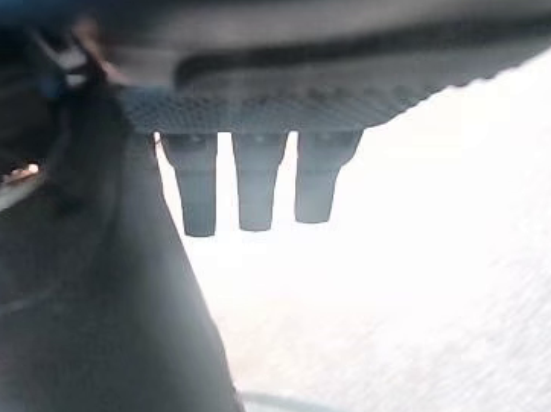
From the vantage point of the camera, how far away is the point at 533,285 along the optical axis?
539 mm

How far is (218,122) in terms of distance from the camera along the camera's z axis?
69 mm

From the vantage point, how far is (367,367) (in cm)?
62.2

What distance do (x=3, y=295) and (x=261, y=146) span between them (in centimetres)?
6.5

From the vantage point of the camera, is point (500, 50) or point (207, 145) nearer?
point (500, 50)

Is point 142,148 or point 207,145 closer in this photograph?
point 142,148

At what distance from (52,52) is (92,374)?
3.8cm

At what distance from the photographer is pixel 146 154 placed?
5.7cm

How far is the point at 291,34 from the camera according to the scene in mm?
49

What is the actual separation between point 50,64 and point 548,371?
53.2 cm

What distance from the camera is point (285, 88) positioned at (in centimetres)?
5.9

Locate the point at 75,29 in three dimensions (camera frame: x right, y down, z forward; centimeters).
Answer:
(-2.0, -1.8, 4.7)

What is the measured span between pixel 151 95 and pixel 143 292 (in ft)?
0.082

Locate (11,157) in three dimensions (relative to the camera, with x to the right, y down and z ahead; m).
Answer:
(-0.028, -0.005, 0.046)

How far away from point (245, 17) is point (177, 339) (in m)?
0.038

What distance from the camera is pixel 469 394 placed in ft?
1.640

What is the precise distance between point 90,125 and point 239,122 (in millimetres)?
25

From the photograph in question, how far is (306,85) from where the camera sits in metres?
0.058

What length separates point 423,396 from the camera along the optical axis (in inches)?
21.03

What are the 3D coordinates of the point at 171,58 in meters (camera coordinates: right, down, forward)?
(-0.011, -0.016, 0.051)
